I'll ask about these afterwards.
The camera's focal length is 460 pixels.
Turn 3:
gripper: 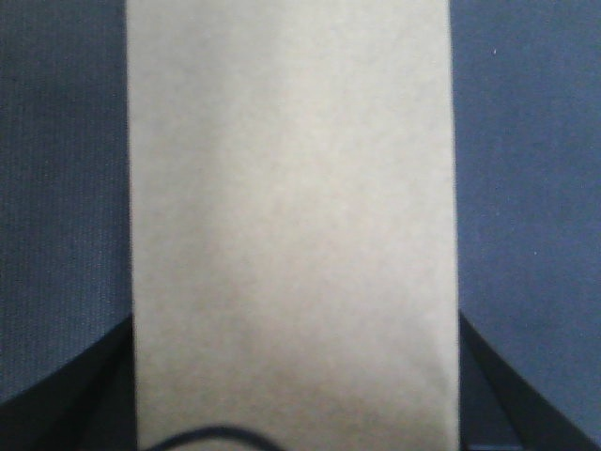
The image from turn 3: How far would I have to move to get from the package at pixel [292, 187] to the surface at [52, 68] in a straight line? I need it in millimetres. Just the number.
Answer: 185
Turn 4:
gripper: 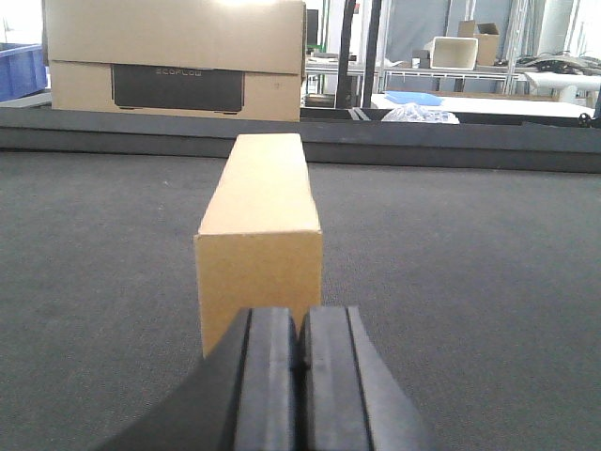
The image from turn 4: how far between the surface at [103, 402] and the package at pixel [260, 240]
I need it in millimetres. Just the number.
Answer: 190
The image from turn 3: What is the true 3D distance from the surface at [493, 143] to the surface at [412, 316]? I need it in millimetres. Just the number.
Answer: 264
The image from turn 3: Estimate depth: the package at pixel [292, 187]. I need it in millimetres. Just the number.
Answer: 80
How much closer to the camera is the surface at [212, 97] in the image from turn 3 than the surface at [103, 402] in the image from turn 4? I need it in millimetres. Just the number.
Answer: 222
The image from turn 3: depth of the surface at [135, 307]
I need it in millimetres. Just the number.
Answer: 79
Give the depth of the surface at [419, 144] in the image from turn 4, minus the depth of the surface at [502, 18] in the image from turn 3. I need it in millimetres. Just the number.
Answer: 626
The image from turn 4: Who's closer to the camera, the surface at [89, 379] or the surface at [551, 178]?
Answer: surface at [89, 379]
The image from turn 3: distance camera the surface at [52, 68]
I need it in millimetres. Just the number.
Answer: 215
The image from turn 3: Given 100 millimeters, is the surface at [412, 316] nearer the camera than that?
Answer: yes
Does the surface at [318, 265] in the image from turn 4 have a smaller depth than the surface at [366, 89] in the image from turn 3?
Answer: no
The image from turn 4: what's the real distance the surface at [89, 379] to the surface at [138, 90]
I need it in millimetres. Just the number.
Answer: 672
